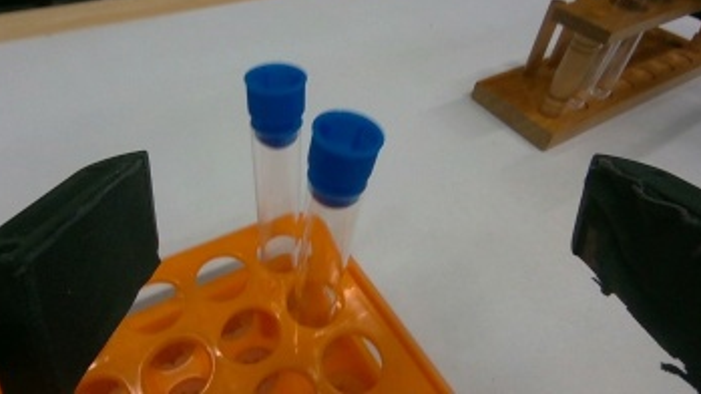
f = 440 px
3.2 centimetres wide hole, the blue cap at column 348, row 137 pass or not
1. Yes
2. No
1. Yes
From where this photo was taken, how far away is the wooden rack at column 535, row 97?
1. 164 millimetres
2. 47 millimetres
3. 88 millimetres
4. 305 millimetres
4. 305 millimetres
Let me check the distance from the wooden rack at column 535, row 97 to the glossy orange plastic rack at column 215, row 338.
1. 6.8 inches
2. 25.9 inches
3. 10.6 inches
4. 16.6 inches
3. 10.6 inches
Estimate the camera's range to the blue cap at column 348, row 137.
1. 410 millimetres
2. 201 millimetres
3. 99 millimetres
3. 99 millimetres
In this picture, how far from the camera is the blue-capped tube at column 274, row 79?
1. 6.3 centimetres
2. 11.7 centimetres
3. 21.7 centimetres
2. 11.7 centimetres
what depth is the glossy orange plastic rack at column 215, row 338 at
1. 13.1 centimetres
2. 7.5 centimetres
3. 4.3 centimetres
1. 13.1 centimetres
